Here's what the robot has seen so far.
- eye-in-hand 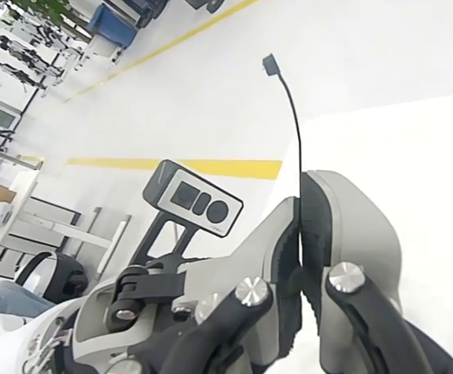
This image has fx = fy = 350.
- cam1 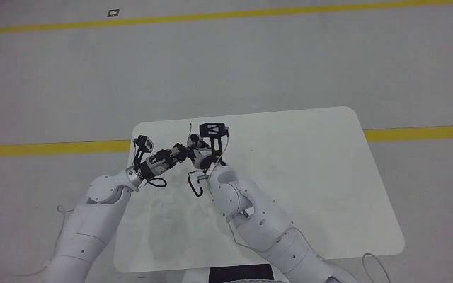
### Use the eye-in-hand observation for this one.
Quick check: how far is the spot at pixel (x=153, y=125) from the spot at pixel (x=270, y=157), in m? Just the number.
1.76

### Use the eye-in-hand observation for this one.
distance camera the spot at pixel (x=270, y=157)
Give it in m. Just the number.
1.77

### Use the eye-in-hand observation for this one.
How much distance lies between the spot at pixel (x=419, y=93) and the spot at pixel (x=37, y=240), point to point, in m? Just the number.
3.02

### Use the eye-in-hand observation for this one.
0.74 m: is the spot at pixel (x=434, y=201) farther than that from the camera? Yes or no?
No.

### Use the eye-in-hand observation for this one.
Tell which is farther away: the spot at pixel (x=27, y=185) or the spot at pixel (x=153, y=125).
spot at pixel (x=153, y=125)

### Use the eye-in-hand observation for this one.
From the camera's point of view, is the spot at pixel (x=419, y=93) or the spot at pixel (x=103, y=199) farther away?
spot at pixel (x=103, y=199)

